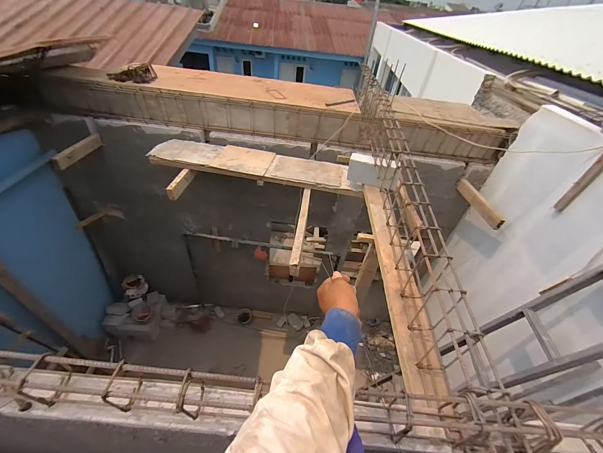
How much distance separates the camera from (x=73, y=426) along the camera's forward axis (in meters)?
0.707

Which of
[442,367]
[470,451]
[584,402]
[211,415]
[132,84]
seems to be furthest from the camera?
[132,84]

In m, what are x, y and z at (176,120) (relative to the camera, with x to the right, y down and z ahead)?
(-1.167, -0.993, 2.388)

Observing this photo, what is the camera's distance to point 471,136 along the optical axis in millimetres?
2259

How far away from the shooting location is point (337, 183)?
2077 millimetres

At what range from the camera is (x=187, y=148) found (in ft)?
7.426

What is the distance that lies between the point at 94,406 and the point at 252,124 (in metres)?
2.229

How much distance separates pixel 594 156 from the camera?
4.878 ft

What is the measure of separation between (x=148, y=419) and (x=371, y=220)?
1491 mm

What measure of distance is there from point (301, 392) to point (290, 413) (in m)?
0.023

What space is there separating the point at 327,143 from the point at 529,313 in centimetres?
194.6

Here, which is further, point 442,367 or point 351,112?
point 351,112

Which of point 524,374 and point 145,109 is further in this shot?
point 145,109

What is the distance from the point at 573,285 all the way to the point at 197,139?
292.6cm

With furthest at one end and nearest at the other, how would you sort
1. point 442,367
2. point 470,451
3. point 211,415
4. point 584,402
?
point 584,402 → point 442,367 → point 470,451 → point 211,415

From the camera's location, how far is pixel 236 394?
2.374 feet

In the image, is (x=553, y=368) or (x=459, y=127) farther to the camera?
(x=459, y=127)

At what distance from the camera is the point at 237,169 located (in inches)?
83.19

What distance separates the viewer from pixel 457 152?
2386mm

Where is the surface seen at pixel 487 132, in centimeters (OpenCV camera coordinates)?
(167.1, -84.8, 229.7)

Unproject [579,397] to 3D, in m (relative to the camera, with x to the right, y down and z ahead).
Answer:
(1.474, 0.903, 1.359)

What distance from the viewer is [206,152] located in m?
2.259

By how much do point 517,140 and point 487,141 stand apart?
8.37 inches
